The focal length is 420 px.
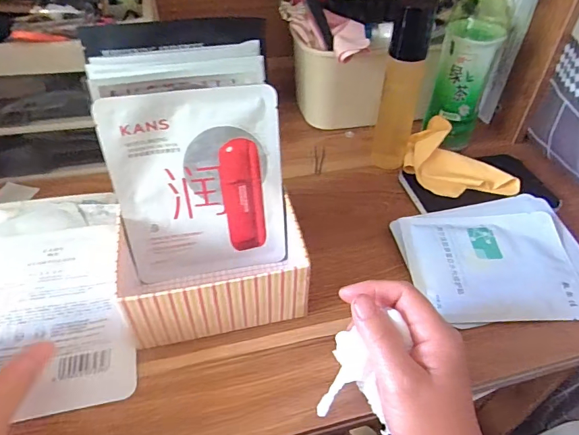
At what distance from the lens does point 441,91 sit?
19.84 inches

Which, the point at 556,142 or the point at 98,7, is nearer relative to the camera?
the point at 98,7

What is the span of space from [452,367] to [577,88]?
364 mm

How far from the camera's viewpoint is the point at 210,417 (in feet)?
1.002

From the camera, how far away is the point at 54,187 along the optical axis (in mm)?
493

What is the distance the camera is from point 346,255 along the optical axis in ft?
1.365

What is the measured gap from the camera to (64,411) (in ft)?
1.003

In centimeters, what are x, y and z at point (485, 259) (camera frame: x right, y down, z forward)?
(18.8, 4.0, 39.6)

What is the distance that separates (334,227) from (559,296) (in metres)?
0.219

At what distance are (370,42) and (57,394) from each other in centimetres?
44.8

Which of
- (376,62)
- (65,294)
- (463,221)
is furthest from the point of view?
(376,62)

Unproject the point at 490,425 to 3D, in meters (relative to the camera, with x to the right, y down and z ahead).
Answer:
(0.312, 0.322, 0.635)

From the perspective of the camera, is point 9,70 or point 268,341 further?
point 9,70

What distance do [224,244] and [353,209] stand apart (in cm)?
15.7

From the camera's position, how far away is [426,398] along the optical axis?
246 millimetres

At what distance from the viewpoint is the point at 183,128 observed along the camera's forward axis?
0.333m

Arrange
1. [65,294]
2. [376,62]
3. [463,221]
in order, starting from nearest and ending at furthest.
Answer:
[65,294] → [463,221] → [376,62]

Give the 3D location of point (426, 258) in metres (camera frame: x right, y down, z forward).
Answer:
(0.131, 0.039, 0.396)

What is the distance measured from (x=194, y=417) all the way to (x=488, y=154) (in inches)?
18.07

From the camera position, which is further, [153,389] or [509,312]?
[509,312]

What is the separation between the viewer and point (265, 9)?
22.71 inches

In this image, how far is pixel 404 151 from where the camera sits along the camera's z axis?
50.7cm

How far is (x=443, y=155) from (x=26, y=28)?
18.08 inches
